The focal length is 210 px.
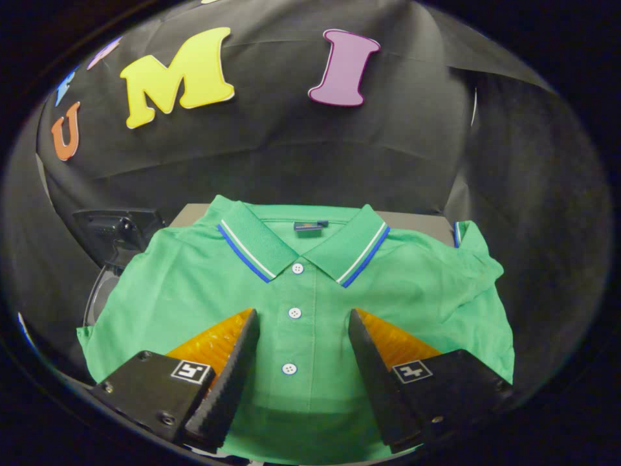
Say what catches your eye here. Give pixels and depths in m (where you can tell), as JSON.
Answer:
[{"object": "dark washing machine", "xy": [114, 243]}, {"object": "grey tabletop", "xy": [411, 221], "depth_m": 0.225}, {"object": "green polo shirt", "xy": [307, 285], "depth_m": 0.140}]

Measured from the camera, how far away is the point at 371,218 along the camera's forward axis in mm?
177

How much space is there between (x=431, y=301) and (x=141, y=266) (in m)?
0.246

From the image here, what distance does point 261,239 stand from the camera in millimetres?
164

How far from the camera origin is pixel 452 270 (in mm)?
145

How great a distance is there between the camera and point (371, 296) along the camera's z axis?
0.441 ft

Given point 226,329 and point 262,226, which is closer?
point 226,329

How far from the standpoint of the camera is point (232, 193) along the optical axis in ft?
2.058

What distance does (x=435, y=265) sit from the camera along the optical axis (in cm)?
14.8

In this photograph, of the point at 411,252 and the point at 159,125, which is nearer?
the point at 411,252

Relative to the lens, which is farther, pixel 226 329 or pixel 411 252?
pixel 411 252

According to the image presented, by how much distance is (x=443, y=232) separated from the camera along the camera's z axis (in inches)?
8.32

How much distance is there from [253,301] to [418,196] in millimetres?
611

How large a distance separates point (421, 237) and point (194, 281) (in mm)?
196

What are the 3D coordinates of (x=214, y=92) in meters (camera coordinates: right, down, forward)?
(-0.235, -0.402, 0.353)

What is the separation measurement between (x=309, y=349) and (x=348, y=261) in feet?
0.252

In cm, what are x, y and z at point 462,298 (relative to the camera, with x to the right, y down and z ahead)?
(12.1, 5.9, 12.4)

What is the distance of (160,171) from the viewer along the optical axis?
0.512 metres
